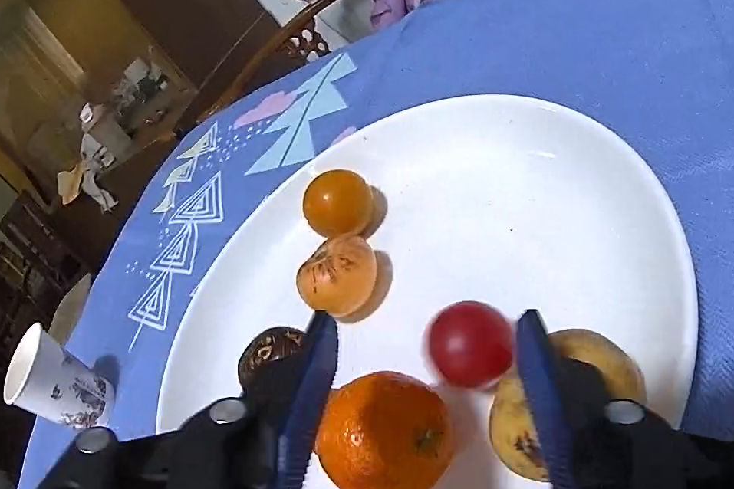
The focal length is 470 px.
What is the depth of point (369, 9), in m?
1.256
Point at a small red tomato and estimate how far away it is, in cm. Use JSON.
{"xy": [470, 336], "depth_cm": 13.9}
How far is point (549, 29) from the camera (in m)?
0.301
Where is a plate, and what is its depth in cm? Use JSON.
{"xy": [517, 204], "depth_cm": 21.2}
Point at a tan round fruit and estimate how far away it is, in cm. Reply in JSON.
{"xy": [512, 432], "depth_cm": 11.1}
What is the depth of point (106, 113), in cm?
109.6
